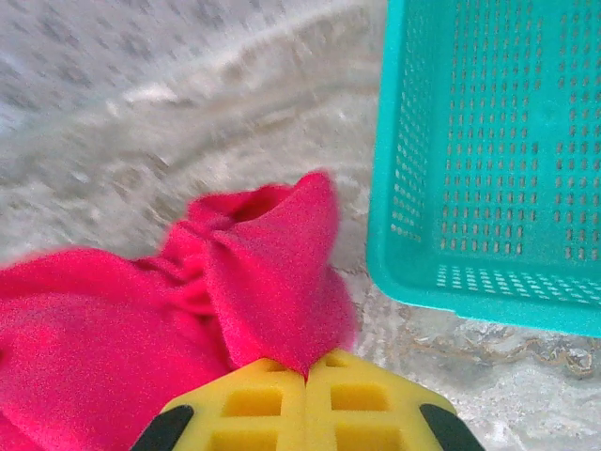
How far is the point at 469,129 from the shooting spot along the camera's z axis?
1.140ft

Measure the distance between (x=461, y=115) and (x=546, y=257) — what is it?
151 millimetres

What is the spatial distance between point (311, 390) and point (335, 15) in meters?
0.450

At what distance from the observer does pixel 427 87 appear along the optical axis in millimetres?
340

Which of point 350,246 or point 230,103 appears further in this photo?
point 230,103

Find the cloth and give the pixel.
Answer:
(272, 282)

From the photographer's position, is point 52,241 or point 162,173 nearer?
point 162,173

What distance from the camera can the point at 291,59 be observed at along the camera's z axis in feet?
1.430

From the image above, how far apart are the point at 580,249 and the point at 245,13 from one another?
17.53 inches

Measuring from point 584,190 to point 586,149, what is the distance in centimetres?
3.6

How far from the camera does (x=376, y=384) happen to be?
0.071 meters

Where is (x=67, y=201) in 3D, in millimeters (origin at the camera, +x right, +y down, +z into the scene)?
(-349, -36, 540)

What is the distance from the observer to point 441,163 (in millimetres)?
349

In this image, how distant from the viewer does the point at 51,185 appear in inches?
21.99

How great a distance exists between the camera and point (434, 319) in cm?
33.7

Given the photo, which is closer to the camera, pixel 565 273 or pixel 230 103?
pixel 565 273

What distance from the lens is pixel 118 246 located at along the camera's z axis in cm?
49.0

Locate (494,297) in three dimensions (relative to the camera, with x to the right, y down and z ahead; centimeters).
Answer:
(12.3, 4.6, 23.3)
